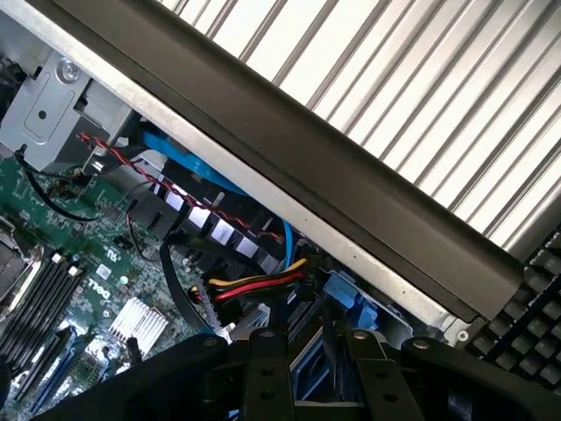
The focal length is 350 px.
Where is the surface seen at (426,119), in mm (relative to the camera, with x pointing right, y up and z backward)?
(137, 88, -321)

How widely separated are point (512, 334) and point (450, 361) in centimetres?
26.0

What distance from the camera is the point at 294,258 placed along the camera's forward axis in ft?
0.753

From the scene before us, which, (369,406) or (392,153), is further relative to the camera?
(392,153)

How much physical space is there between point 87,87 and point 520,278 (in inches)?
11.26

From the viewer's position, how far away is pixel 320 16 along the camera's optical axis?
0.322 m

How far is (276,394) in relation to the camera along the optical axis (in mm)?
76

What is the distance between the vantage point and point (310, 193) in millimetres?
160

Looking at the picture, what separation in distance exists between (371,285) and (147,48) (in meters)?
0.159

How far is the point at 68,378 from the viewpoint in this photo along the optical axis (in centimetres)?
35.9

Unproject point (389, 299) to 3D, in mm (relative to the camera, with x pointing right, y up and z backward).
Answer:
(54, -42, -169)

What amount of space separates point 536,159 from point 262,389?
13.75 inches

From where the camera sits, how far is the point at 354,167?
0.157 m

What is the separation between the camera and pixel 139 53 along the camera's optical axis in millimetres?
162

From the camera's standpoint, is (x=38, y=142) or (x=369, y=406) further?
(x=38, y=142)

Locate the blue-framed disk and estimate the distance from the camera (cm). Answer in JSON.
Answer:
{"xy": [308, 379], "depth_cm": 21.9}

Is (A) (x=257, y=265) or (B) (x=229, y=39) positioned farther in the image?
(B) (x=229, y=39)

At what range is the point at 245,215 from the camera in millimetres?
232
